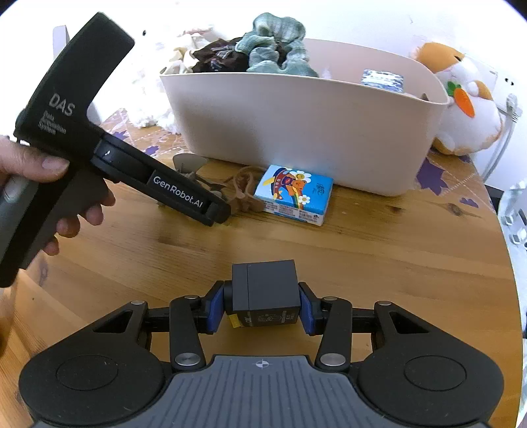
> In a left-right flipped copy of this picture, which side would the small blue packet at (x=293, y=194) be on relative to the orange-and-white plush, right or left?
Right
> If a person has spotted the orange-and-white plush, is looking leftward in the picture the right advice for finding the small blue packet at (x=293, y=194)?
Yes
